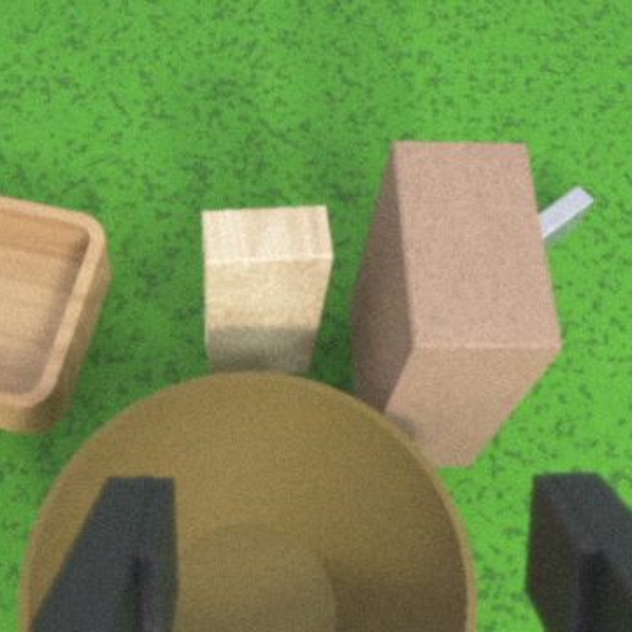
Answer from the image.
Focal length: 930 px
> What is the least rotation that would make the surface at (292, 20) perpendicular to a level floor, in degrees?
90
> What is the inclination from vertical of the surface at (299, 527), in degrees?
39
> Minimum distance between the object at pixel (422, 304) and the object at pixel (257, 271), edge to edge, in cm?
1.6
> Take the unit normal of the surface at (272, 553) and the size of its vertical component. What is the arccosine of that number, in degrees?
0
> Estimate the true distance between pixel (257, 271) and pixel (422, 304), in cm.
5.1
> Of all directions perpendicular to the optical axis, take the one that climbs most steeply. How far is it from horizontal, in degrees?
27
